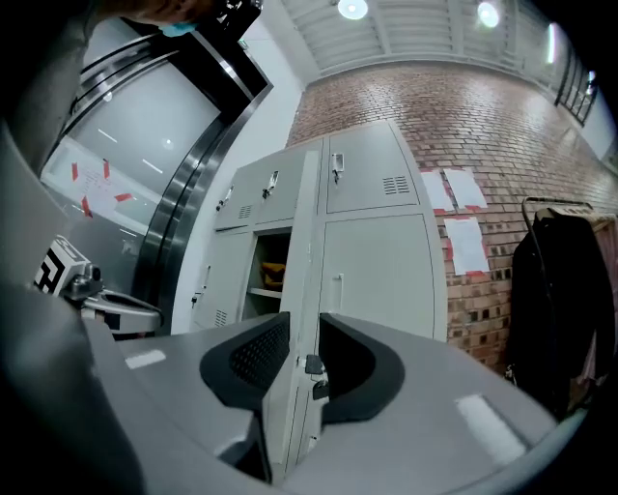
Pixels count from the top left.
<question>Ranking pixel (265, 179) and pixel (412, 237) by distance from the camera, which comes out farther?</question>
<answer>pixel (265, 179)</answer>
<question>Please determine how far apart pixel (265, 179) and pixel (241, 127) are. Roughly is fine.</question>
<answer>about 696 mm</answer>
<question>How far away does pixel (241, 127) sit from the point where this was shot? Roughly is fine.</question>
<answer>about 889 mm</answer>
